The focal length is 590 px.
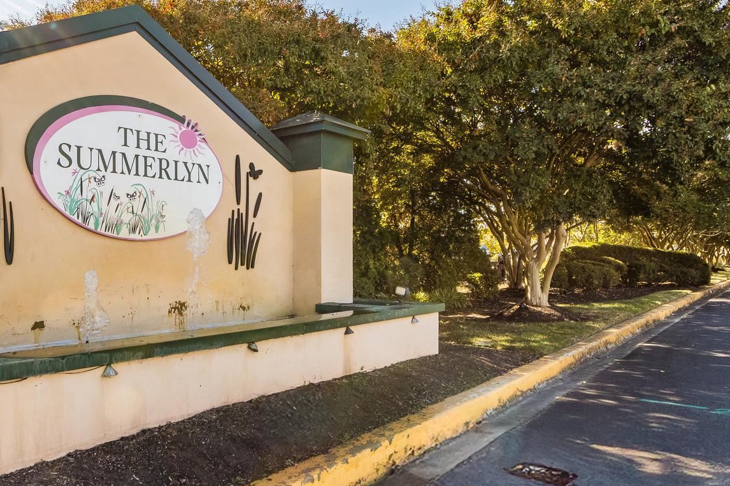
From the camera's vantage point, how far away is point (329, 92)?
909cm

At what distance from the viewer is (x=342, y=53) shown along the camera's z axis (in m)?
9.11

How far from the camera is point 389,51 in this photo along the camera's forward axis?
10.1m

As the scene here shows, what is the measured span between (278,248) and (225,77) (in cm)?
345

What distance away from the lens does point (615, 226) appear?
80.9ft

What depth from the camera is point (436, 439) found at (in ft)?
17.1

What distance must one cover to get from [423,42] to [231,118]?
20.1 ft

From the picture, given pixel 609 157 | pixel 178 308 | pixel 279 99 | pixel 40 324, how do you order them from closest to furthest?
1. pixel 40 324
2. pixel 178 308
3. pixel 279 99
4. pixel 609 157

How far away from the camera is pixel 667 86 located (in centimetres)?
1051

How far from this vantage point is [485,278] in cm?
1651

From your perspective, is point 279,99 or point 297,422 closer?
point 297,422

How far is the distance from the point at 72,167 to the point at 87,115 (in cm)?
50

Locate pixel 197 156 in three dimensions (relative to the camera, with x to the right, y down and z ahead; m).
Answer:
(-1.73, -0.89, 5.86)

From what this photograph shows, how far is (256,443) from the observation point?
13.9 ft

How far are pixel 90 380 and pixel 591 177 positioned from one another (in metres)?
11.7

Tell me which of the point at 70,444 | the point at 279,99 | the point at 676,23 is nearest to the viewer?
the point at 70,444

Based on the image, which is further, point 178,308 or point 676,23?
point 676,23

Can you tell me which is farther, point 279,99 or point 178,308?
point 279,99

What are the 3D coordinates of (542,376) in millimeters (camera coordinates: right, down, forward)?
(2203, 1721, 7849)

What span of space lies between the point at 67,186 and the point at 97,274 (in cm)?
83

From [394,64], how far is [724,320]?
36.9 feet

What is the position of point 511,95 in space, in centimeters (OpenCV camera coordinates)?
(276, -286, 1214)

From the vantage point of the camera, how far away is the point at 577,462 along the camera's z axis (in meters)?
5.01
